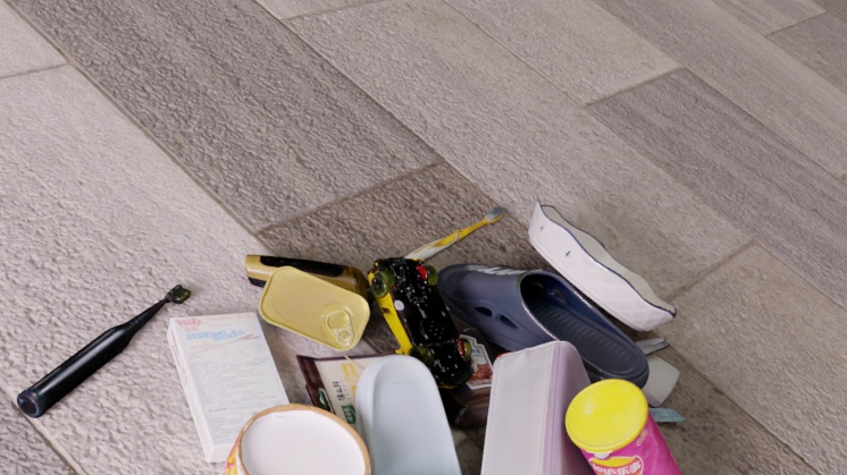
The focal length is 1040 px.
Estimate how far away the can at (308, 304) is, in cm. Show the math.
Opposite edges: (263, 288), (365, 329)
Actual size across the view: about 10.8 cm
Size in pixels = sqrt((365 - 263)^2 + (329 - 288)^2) = 110 px
Distance = focal length * actual size / size in pixels = 1040 * 10.8 / 110 = 102.1 cm
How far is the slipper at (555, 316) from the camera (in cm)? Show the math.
Opposite edges: (437, 284), (643, 352)
Actual size across the view: about 23.6 cm
Size in pixels = sqrt((643 - 437)^2 + (352 - 284)^2) = 217 px
Distance = focal length * actual size / size in pixels = 1040 * 23.6 / 217 = 113.1 cm
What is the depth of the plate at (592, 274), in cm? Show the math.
Opposite edges: (530, 217), (661, 325)
Actual size across the view: about 19.7 cm
Size in pixels = sqrt((661 - 530)^2 + (325 - 217)^2) = 170 px
Distance = focal length * actual size / size in pixels = 1040 * 19.7 / 170 = 120.5 cm
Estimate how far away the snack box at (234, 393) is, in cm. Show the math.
Opposite edges: (177, 317), (223, 462)
Actual size across the view: about 14.2 cm
Size in pixels = sqrt((223 - 177)^2 + (462 - 317)^2) = 152 px
Distance = focal length * actual size / size in pixels = 1040 * 14.2 / 152 = 97.2 cm
